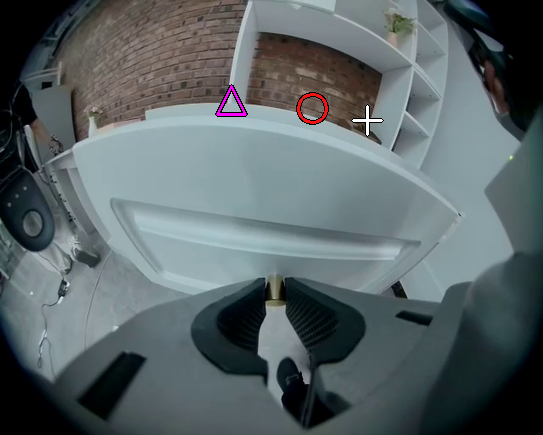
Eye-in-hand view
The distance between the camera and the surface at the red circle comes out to fifty-nine centimetres.
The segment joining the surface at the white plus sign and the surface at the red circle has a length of thirty-eight centimetres.
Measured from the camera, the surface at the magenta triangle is thirty-five centimetres away.
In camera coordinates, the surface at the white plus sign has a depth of fifty-nine centimetres.
